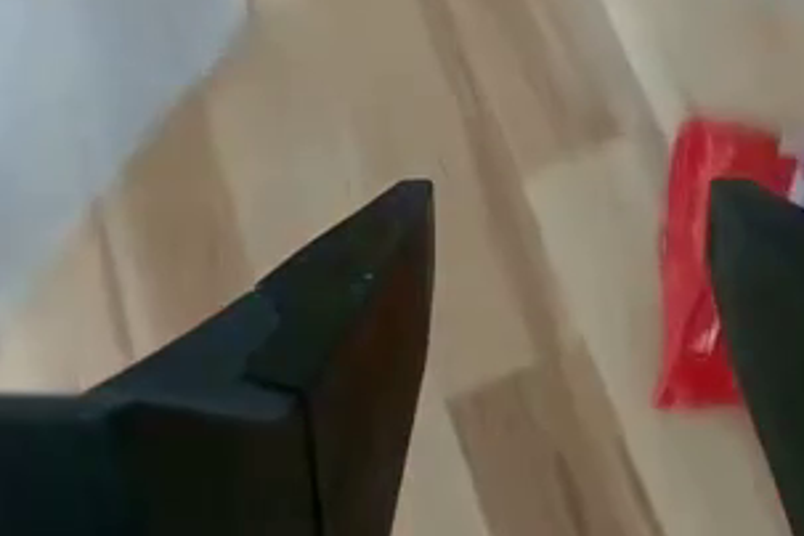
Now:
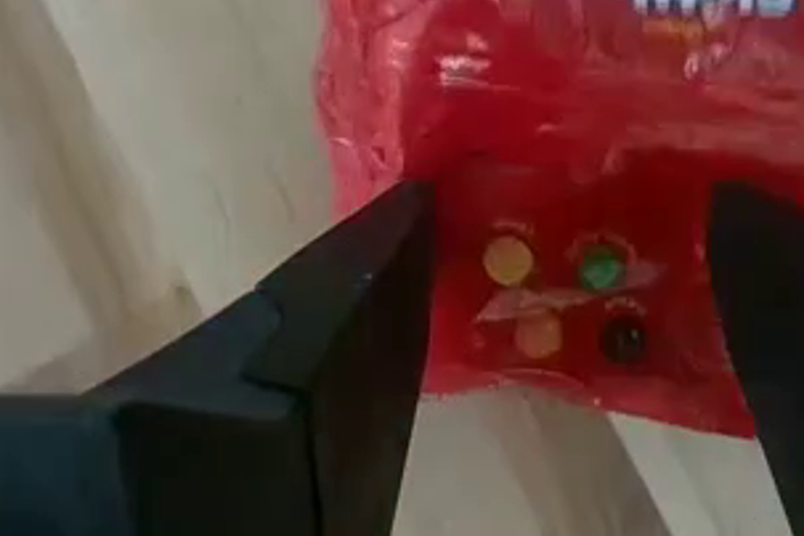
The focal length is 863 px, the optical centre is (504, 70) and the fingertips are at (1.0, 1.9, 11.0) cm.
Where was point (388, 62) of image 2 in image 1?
[700, 234]
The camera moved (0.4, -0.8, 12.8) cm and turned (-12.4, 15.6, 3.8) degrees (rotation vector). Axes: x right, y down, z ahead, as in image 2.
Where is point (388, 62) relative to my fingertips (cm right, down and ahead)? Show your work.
Same point in image 1: (700, 234)
Lens distortion: small
Without the rotation = (700, 234) rotated by (12.4, -15.6, -3.8) degrees = (464, 38)
Shift in x = 464 - 388 = 76 px
Pixels from centre = 464 - 504 = -40 px
Depth = (focal length * move right - pixels from centre * move ahead) / shift = (863 * 0.4 - (-40) * 12.8) / 76 = (345.2 - (-512)) / 76 = 857.2 / 76 = 11.3 cm
Right of the camera = (x - centre x) * depth / focal length = (388 - 504) * 11.3 / 863 = -1.5 cm
Down from the camera = (y - centre y) * depth / focal length = (62 - 70) * 11.3 / 863 = -0.1 cm
From the fingertips = (right, down, depth) - fingertips = (-1.5, -0.1, 11.3) - (1.0, 1.9, 11.0) = (-2.5, -2.0, 0.3) cm
Between the fingers? maybe
